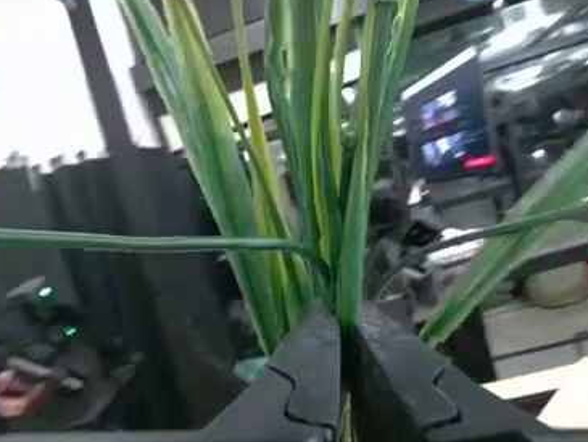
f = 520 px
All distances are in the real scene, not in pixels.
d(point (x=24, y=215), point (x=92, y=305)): 0.59 meters.
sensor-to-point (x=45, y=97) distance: 3.19 meters.
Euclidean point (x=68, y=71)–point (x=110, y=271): 1.38 meters.
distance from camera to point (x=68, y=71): 3.35 meters.
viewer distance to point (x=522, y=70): 3.47 meters.
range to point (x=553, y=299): 3.39 meters.
